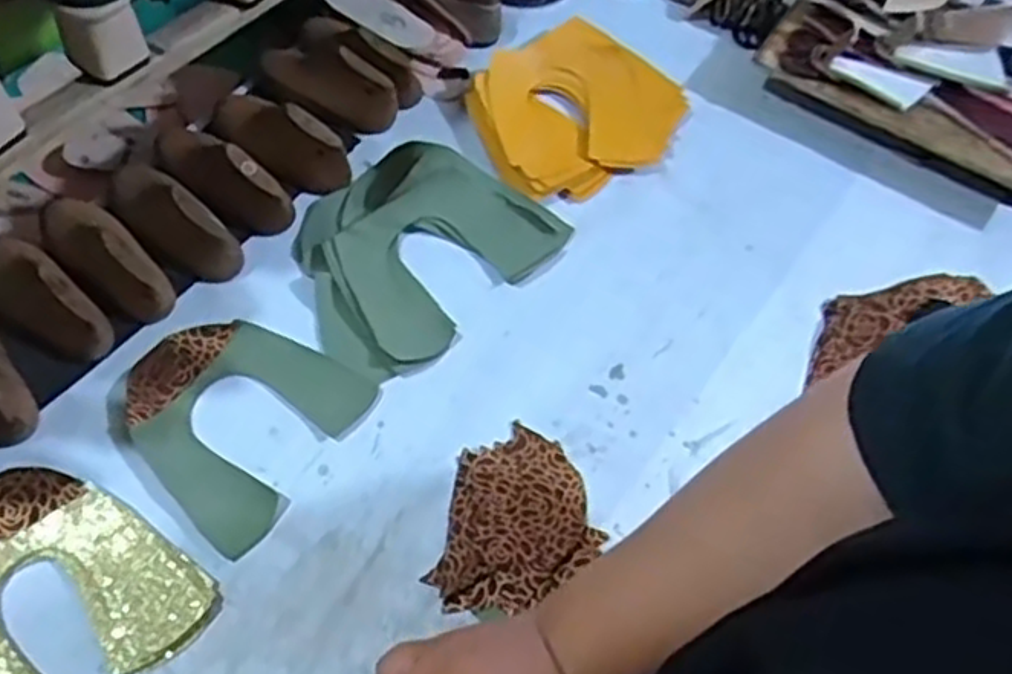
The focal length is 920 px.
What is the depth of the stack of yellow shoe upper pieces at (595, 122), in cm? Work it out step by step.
Edges: (498, 172), (678, 84)
Real size ≈ 17.1 cm
Size in pixels = sqrt((678 - 498)^2 + (172 - 84)^2) = 200 px
Depth = focal length * real size / size in pixels = 920 * 17.1 / 200 = 78.7 cm
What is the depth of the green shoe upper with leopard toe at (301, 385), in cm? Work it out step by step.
Edges: (363, 375), (217, 552)
Real size ≈ 16.1 cm
Size in pixels = sqrt((363 - 217)^2 + (552 - 375)^2) = 229 px
Depth = focal length * real size / size in pixels = 920 * 16.1 / 229 = 64.7 cm
